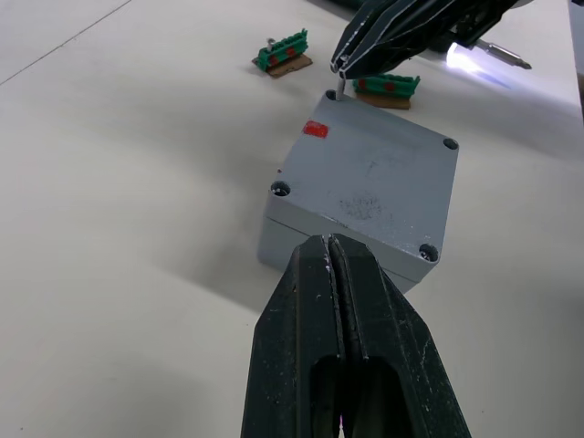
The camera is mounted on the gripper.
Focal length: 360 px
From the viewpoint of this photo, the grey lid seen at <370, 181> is 14.6cm away.
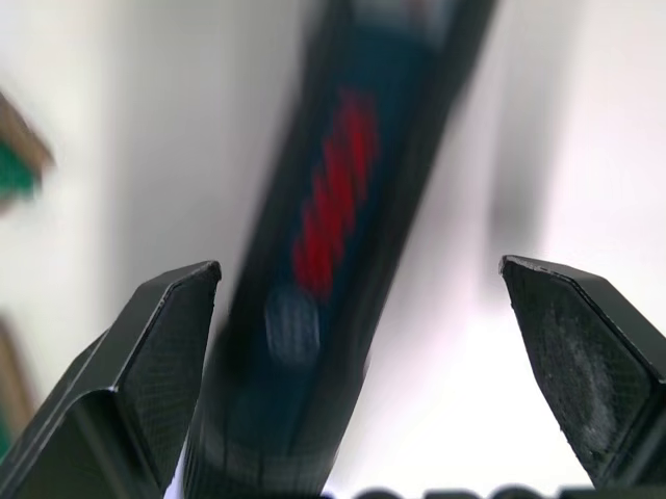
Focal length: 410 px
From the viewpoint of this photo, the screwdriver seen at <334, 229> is 8.2cm away.
